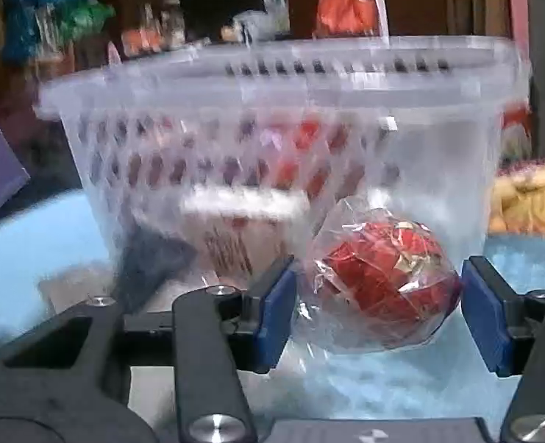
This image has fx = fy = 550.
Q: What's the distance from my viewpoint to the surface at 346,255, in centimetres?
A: 12.6 centimetres, roughly.
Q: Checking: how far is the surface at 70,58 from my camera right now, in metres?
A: About 3.016 metres from the camera.
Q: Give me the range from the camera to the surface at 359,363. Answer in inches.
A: It's about 10.3 inches away.
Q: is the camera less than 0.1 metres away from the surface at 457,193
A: Nope
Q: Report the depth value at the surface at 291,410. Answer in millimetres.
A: The depth is 238 millimetres.
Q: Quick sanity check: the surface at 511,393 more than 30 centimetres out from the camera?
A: Nope
